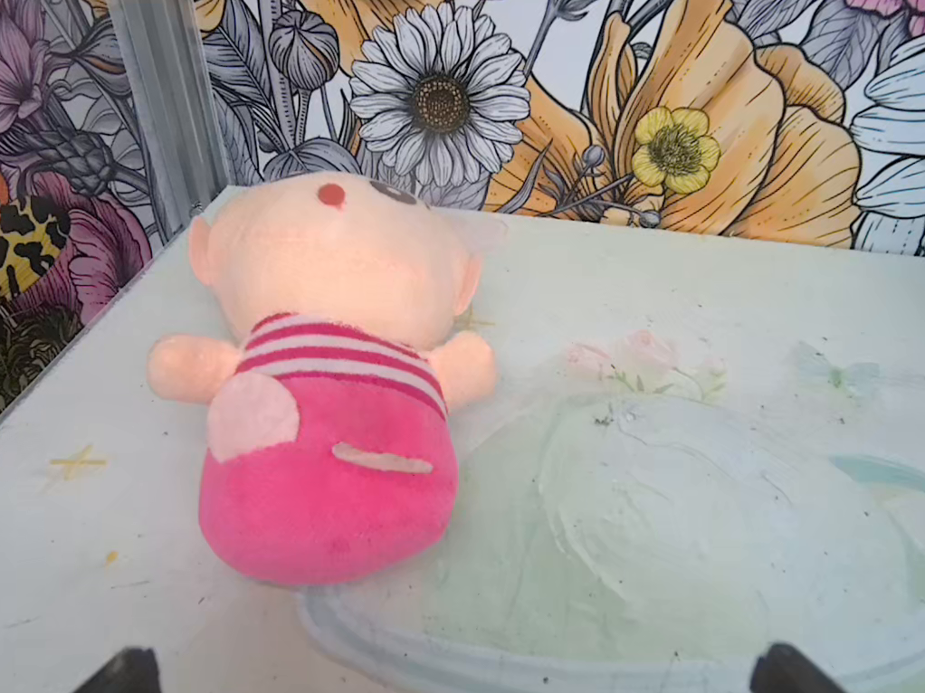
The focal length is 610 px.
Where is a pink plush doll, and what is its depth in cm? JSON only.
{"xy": [338, 273], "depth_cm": 22.8}
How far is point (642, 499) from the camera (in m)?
0.251
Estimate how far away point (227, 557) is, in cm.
18.2
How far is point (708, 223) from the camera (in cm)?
44.6
